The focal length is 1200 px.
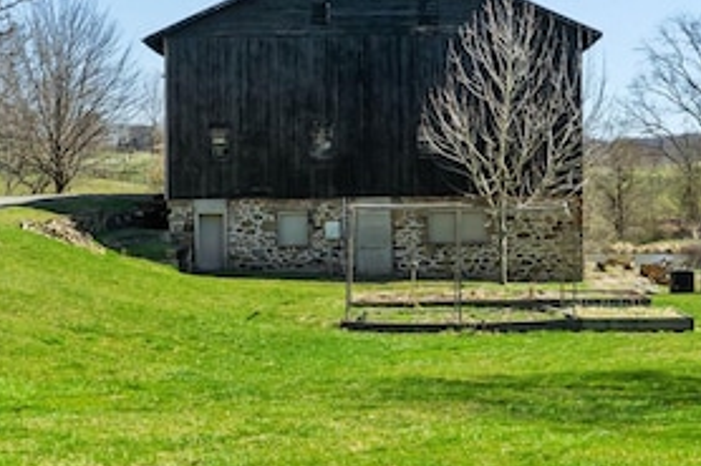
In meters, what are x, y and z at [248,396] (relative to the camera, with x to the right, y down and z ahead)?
(-1.17, 1.88, 13.91)

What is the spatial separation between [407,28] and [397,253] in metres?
6.26

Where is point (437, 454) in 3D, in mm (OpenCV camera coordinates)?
(742, 1880, 10249)

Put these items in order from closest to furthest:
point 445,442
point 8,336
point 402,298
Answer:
1. point 445,442
2. point 8,336
3. point 402,298

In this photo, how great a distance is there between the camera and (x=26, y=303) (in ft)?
63.4

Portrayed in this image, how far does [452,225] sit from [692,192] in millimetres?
29561

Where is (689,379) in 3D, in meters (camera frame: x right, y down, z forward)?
(4.36, 1.88, 15.38)

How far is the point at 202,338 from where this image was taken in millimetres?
19381

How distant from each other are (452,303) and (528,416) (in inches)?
485

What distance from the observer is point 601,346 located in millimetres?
19333

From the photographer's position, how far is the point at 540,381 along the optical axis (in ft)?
49.7

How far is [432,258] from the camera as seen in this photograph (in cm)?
3341

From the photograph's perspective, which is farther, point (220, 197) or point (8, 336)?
point (220, 197)

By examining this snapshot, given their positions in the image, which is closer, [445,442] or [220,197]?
[445,442]

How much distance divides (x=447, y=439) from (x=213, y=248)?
23193 mm

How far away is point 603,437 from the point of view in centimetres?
1114

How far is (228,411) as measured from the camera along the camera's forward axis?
1266 centimetres

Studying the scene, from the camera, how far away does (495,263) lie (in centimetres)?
3343

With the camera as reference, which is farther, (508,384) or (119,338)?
(119,338)

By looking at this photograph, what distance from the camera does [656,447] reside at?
10.6 m

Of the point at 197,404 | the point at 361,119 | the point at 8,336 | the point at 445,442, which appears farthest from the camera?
the point at 361,119

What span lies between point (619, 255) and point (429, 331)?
2823 centimetres

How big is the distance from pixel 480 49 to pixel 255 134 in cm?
664
